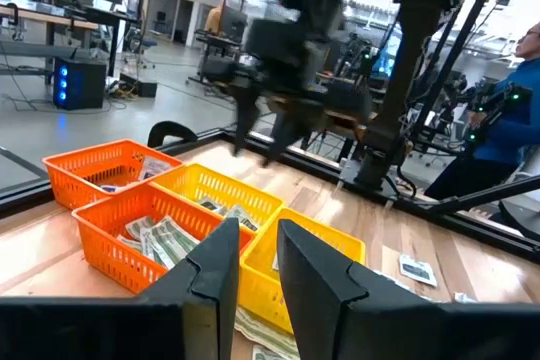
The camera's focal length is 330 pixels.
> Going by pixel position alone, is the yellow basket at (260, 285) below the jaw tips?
Yes.
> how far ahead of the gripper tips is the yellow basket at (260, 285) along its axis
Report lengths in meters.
0.151 m.
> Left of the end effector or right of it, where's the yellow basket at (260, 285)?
Right.
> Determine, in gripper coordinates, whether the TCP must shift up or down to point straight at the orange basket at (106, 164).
Down.
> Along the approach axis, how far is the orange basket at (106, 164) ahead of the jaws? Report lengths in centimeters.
36.3 cm.
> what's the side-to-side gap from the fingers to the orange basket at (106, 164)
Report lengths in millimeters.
Left 196 mm.
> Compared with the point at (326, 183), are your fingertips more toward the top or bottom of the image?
Bottom.
